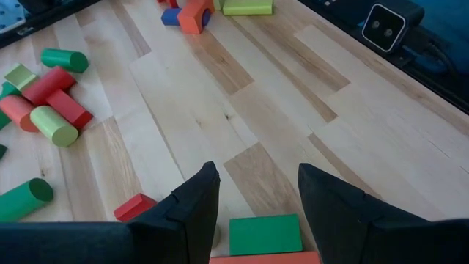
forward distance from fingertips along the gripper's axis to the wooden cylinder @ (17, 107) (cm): 20.5
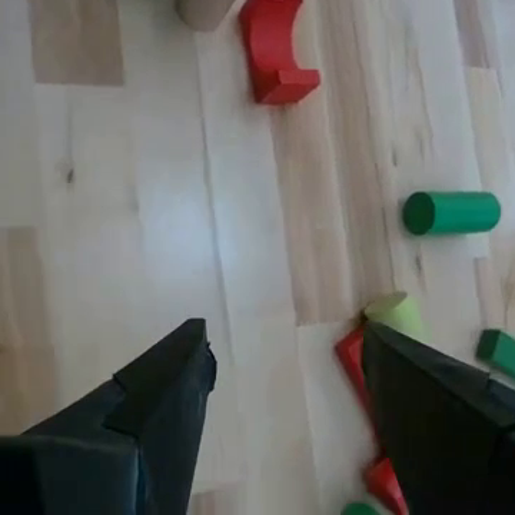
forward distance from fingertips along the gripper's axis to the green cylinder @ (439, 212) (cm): 19.7
